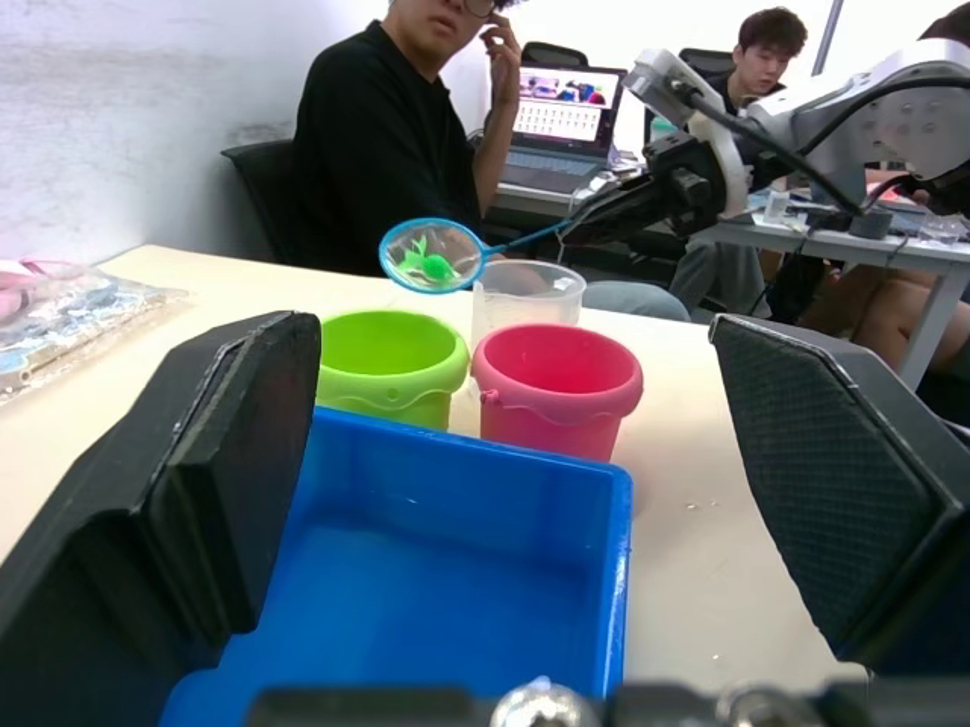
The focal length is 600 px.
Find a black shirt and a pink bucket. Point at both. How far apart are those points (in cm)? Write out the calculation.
Black shirt: pixel (382, 152), depth ≈ 95.5 cm
Pink bucket: pixel (567, 371), depth ≈ 41.7 cm
Offset across the image ≈ 40.6 cm
Depth offset = 95.5 - 41.7 = 53.8 cm
Total distance = sqrt(offset across the image^2 + depth offset^2) = sqrt(40.6^2 + 53.8^2) = 67.4 cm
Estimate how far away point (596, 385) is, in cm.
40.8
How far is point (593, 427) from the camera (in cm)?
36.2
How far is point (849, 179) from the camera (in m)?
0.356
